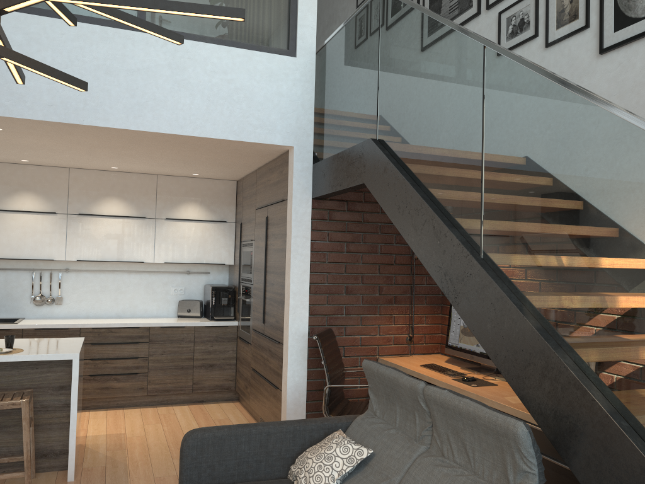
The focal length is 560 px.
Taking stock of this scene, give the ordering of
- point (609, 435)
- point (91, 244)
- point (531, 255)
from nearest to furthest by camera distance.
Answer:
point (609, 435), point (531, 255), point (91, 244)

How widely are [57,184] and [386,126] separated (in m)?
3.84

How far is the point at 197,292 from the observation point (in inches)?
253

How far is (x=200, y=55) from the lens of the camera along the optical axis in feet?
13.5

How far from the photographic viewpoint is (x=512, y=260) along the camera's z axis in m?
2.23

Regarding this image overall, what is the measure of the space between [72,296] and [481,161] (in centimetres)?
494

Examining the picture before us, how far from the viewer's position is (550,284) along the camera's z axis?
2037 mm

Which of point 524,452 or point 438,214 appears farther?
point 438,214

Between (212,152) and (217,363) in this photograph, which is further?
(217,363)

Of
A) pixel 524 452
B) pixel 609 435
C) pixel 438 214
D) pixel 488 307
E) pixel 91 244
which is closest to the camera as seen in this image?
pixel 609 435

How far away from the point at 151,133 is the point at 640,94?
10.2ft

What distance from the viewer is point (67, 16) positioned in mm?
1720

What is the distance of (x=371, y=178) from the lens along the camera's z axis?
3.39m

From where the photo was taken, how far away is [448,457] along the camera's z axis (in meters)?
2.31

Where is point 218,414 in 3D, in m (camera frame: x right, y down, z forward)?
(-1.02, 1.68, 5.44)

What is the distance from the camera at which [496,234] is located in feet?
7.64

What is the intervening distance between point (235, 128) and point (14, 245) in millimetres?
2851

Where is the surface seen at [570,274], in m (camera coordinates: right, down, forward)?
(0.87, 0.11, 1.95)

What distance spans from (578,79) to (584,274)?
2034 millimetres

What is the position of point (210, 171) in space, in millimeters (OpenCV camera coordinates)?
(-1133, -718, 5659)

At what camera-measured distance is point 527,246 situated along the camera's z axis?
84.9 inches

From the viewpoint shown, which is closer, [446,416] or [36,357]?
[446,416]

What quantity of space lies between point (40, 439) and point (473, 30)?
4453mm
